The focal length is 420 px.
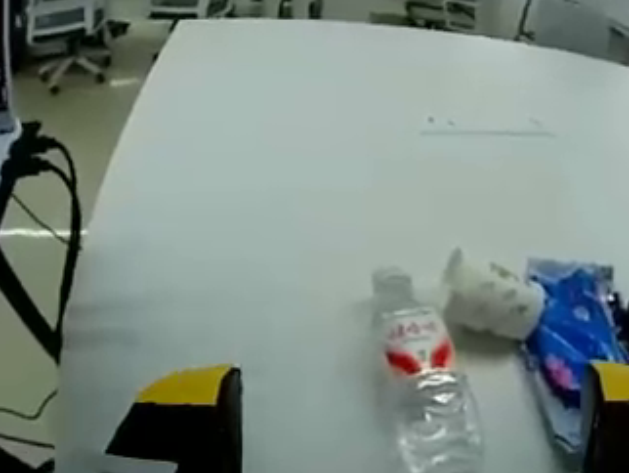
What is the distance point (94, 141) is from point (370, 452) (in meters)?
2.122

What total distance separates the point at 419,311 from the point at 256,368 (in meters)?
0.133

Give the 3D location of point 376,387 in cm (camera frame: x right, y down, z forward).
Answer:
(4.3, 11.8, 30.5)

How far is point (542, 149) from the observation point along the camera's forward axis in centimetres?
59.5

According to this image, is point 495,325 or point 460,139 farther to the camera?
point 460,139

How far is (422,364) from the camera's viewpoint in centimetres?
26.3

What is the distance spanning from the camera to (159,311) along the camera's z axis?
345 millimetres

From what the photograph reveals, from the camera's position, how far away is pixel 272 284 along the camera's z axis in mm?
377

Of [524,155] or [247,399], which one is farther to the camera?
[524,155]

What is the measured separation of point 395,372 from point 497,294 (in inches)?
4.11

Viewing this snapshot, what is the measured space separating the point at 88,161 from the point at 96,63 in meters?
1.087

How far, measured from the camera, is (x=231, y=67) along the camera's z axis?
0.731 meters

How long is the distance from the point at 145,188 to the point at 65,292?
20.3 centimetres

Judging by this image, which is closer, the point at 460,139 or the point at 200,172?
the point at 200,172

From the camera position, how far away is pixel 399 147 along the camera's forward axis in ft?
1.844

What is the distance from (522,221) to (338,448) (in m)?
0.348

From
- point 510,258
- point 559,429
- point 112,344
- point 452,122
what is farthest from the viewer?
point 452,122

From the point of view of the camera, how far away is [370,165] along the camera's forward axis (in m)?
0.524

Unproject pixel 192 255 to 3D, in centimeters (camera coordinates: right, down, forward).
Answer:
(-12.0, 2.0, 39.5)

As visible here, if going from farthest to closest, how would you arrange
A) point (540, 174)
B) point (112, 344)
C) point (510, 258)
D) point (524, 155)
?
point (524, 155) → point (540, 174) → point (510, 258) → point (112, 344)

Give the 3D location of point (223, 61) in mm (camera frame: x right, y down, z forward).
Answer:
(-192, -333, 755)

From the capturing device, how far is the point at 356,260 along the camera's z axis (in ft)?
1.321

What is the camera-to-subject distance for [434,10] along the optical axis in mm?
2889
